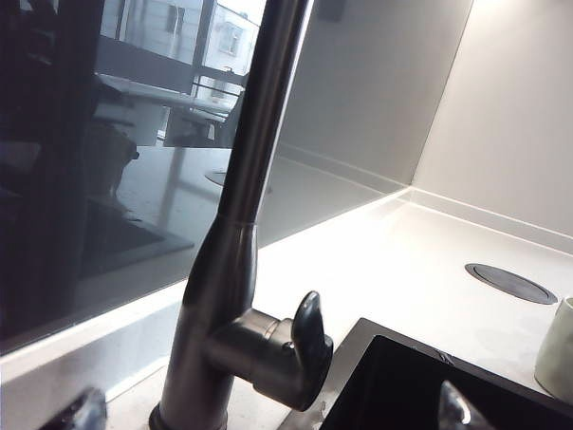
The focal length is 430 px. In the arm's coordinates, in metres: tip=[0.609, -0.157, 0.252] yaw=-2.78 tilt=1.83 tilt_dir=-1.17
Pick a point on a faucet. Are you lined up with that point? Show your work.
Faucet: at (242, 229)
Going straight down, the gripper lands: below the picture
Error right in the picture ≈ -0.029 m
Error up in the picture ≈ 0.147 m
Picture right, in the arm's axes = (cos(yaw), sin(yaw)) = (cos(-2.78), sin(-2.78)) = (-0.935, -0.354)
Picture up, in the arm's axes = (-sin(yaw), cos(yaw)) = (0.354, -0.935)
Move = error right · picture right + error up · picture up = -0.029 · (-0.935, -0.354) + 0.147 · (0.354, -0.935) = (0.079, -0.127) m
New position = tip + move = (0.609, -0.157) + (0.079, -0.127) = (0.688, -0.284) m
Distance to move = √(0.079² + (-0.127)²) = 0.150 m
Lined up (within 0.02 m)? 0.150 ≥ 0.02, so no
